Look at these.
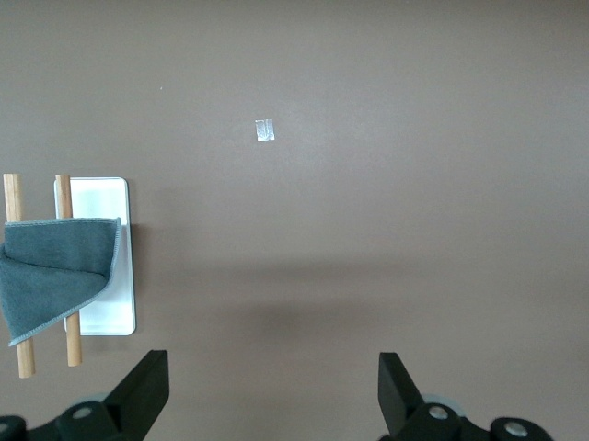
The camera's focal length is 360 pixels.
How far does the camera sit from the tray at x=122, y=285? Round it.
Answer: 54 cm
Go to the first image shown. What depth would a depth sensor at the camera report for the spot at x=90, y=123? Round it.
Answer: 52 cm
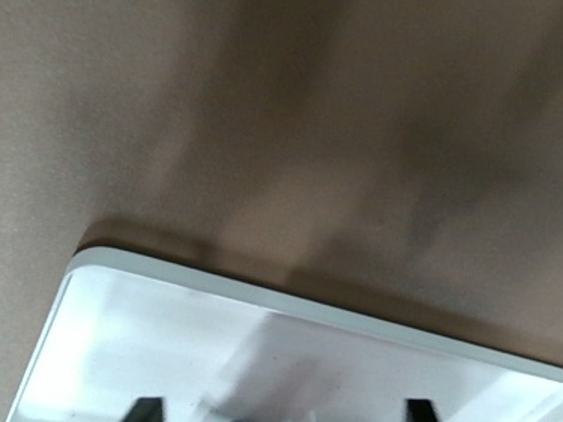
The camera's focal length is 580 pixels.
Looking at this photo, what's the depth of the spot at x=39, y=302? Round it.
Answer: 20 cm
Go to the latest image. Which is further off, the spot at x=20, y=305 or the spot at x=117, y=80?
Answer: The spot at x=20, y=305
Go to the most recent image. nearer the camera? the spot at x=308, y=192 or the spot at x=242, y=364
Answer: The spot at x=308, y=192
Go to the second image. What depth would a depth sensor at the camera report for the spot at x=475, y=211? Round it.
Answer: 19 cm
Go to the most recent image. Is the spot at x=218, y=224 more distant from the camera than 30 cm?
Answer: No
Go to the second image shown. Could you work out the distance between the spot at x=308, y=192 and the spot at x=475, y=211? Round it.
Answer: 6 cm
